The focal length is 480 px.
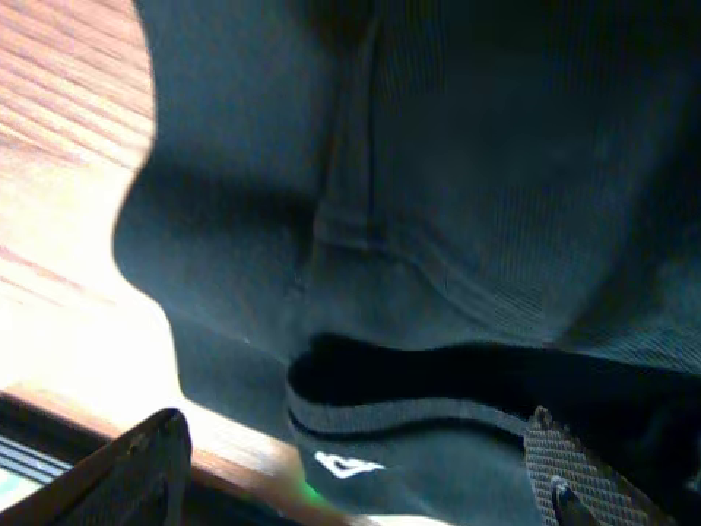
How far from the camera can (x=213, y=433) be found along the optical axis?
0.797 ft

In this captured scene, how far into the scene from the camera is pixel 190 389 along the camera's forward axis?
222 mm

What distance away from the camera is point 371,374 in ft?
0.514

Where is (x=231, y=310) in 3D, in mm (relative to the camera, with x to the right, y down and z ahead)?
(-42, 17, 167)

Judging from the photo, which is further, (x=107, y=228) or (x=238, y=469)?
(x=238, y=469)

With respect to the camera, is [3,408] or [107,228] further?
[3,408]

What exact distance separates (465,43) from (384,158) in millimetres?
33

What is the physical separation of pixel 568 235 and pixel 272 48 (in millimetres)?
84

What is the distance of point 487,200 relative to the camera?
11.4cm

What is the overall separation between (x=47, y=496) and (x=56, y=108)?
0.123 m

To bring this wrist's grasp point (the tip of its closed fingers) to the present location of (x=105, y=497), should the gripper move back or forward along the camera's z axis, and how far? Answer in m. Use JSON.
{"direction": "back", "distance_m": 0.025}

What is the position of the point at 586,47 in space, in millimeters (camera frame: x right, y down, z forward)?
(46, -42, 91)

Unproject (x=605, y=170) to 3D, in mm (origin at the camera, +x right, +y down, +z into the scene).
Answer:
(56, -20, 103)

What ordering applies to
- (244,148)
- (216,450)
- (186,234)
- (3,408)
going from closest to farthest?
(244,148), (186,234), (216,450), (3,408)

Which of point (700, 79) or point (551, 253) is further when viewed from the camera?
point (551, 253)

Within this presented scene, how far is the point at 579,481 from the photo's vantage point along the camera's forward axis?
75 millimetres

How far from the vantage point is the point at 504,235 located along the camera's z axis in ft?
0.383

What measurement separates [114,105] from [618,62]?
0.424 feet

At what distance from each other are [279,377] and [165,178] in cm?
9.2

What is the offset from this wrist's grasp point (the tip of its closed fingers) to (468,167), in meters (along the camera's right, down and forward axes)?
(0.027, -0.056, 0.016)

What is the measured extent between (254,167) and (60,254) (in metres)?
0.104

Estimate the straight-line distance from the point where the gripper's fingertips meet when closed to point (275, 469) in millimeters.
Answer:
175

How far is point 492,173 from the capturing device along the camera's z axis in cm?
11.0

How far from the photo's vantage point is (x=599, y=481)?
6.9 cm

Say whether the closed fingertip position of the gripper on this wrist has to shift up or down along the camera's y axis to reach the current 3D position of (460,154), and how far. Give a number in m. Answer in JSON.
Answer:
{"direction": "up", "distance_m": 0.059}

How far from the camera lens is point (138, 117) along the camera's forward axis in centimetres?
13.8

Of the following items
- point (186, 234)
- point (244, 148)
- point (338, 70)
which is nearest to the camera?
point (338, 70)
